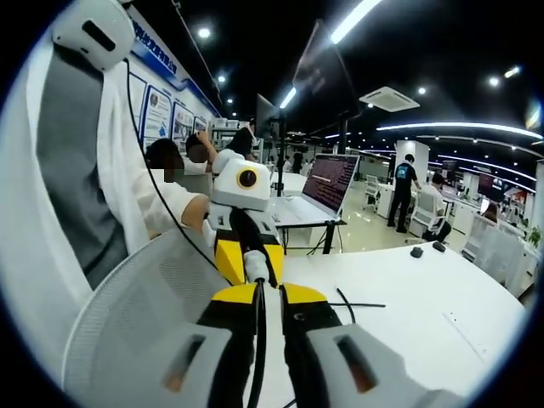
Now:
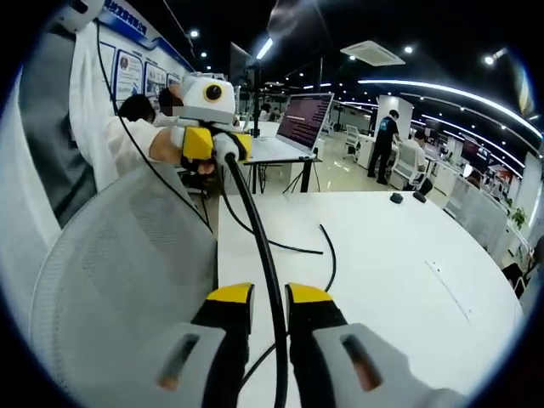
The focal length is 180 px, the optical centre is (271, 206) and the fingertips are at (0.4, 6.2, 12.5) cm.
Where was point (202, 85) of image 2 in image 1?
[236, 169]
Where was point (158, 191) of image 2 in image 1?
[188, 254]
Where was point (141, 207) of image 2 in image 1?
[171, 269]
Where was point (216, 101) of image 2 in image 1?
[250, 188]
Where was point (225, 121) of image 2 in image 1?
[258, 208]
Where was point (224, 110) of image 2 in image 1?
[258, 196]
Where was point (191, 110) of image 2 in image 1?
[225, 195]
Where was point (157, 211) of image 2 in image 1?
[186, 272]
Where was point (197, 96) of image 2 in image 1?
[231, 181]
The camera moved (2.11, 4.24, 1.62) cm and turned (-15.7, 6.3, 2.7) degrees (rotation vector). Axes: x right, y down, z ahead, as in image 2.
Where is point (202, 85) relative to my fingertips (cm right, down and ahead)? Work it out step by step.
Same point in image 1: (236, 169)
Lens distortion: too large to triangulate
Depth ≈ 18.3 cm
Right of the camera ≈ -9.0 cm
Down from the camera ≈ -15.7 cm
From the fingertips = (right, down, depth) − fingertips = (-9.0, -15.7, 18.3) − (0.4, 6.2, 12.5) = (-9.4, -21.9, 5.8) cm
Would closing now pinch that exact spot? no
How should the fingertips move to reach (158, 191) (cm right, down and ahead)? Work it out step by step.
Same point in image 1: (188, 254)
Lens distortion: too large to triangulate
Depth ≈ 27.5 cm
Right of the camera ≈ -20.2 cm
Down from the camera ≈ -2.6 cm
From the fingertips = (right, down, depth) − fingertips = (-20.2, -2.6, 27.5) − (0.4, 6.2, 12.5) = (-20.6, -8.8, 15.0) cm
Would closing now pinch that exact spot? no
